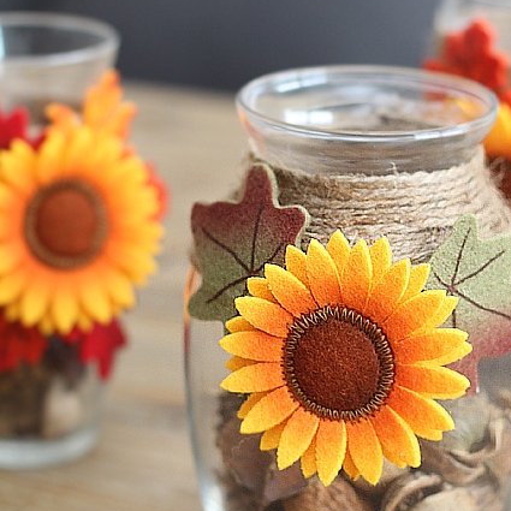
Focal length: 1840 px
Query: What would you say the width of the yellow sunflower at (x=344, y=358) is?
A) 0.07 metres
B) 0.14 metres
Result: A
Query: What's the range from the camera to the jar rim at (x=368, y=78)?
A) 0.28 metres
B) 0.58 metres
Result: B
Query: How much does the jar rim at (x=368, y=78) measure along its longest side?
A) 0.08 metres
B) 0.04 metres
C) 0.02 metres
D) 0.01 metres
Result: A
